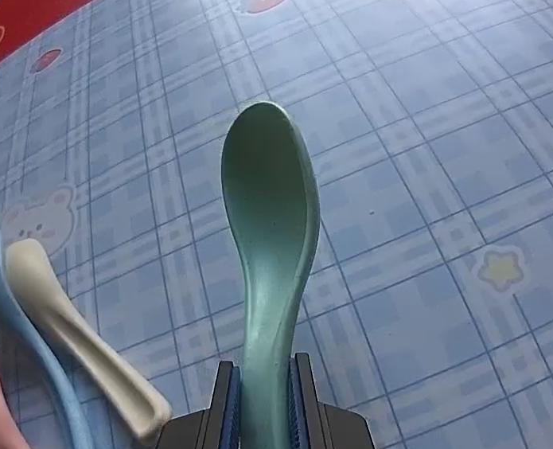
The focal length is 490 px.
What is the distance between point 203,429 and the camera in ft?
0.289

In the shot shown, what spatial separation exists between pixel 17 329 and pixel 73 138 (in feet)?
0.410

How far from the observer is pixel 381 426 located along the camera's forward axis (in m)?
0.141

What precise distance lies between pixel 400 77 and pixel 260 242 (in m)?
0.114

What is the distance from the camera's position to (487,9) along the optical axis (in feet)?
0.706

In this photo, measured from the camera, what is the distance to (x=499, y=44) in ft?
0.662

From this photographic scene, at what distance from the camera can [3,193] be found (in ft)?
0.882

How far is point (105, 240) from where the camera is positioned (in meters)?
0.218

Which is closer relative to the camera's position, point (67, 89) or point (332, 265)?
point (332, 265)

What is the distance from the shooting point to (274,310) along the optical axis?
129 millimetres

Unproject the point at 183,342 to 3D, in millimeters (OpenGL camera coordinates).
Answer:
(-35, -44, -178)

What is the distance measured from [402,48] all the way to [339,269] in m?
0.116

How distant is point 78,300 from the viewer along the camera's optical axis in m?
0.205

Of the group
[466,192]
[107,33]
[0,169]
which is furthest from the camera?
[107,33]

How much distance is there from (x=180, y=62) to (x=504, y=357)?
0.743 feet

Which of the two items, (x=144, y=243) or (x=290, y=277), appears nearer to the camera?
(x=290, y=277)

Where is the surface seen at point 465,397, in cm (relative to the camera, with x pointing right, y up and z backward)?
(5.8, -5.2, -13.7)

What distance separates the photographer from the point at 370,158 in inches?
7.59

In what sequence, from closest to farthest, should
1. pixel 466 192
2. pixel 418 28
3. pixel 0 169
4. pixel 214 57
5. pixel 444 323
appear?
pixel 444 323, pixel 466 192, pixel 418 28, pixel 214 57, pixel 0 169

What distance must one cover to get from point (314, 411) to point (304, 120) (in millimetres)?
148

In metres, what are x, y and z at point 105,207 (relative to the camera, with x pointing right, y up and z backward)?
(-0.083, 0.009, -0.229)

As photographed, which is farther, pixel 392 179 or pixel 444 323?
pixel 392 179

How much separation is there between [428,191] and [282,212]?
0.065 metres
